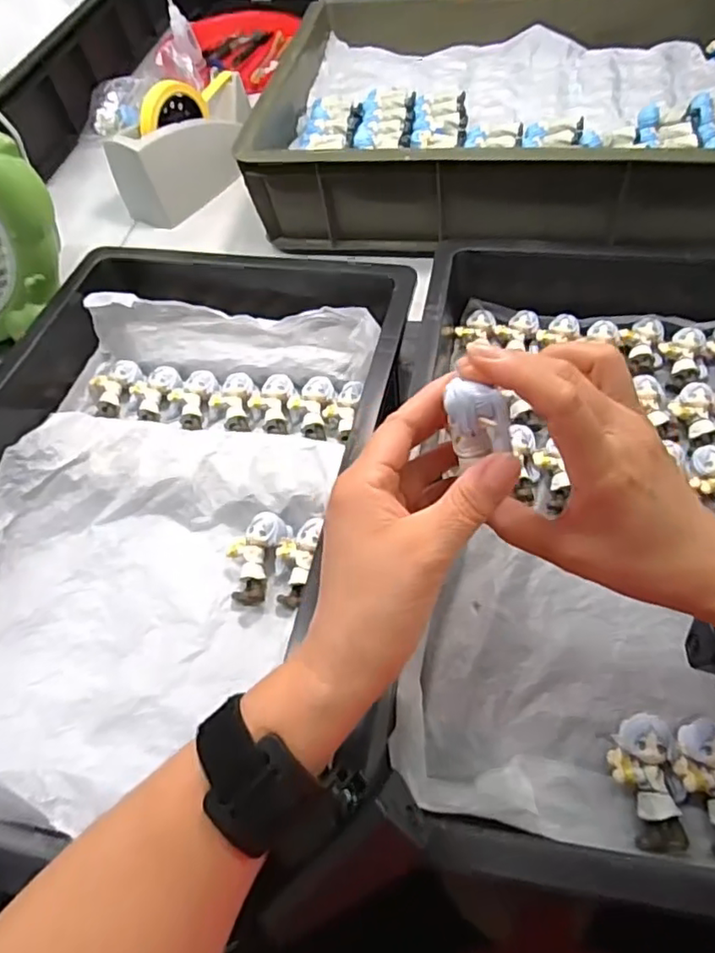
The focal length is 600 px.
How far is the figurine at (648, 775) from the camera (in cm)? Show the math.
Endpoints: (633, 715), (658, 853)
Actual size ≈ 7.9 cm
Size in pixels = sqrt((658 - 633)^2 + (853 - 715)^2) = 140 px
Distance from the camera = focal length * actual size / size in pixels = 600 * 7.9 / 140 = 33.9 cm
